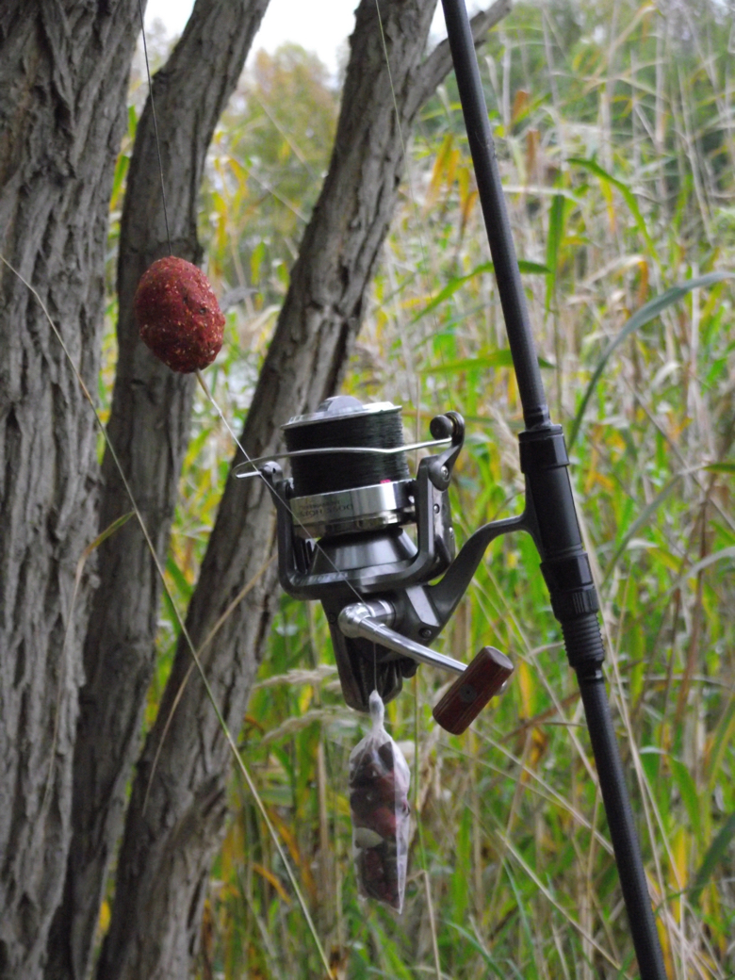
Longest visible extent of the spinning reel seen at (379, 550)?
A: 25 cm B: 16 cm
B: 16 cm
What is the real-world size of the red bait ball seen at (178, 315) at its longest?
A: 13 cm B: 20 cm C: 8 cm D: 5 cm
D: 5 cm
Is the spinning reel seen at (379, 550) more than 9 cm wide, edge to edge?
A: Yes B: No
A: Yes
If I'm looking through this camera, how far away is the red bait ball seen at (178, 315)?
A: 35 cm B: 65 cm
B: 65 cm
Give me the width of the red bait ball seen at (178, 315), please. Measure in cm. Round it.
4 cm
